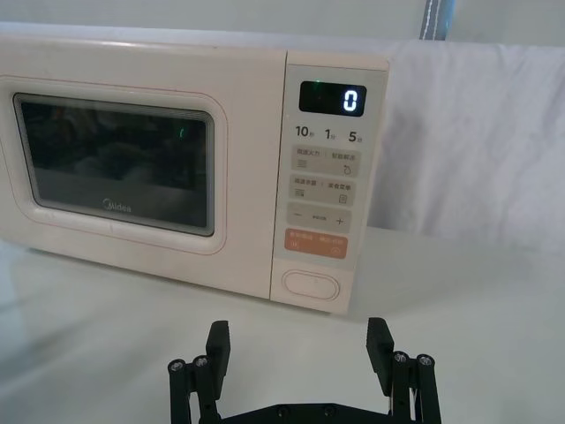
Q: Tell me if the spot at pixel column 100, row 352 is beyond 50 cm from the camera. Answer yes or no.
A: No.
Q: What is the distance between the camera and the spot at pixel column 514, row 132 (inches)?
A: About 22.4 in.
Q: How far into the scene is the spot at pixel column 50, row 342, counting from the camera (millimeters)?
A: About 306 mm.
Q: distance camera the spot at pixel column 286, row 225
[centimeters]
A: About 33.0 cm.
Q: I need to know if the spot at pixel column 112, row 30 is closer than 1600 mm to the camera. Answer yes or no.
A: Yes.
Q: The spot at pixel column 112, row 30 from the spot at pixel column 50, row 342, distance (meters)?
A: About 0.683 m.
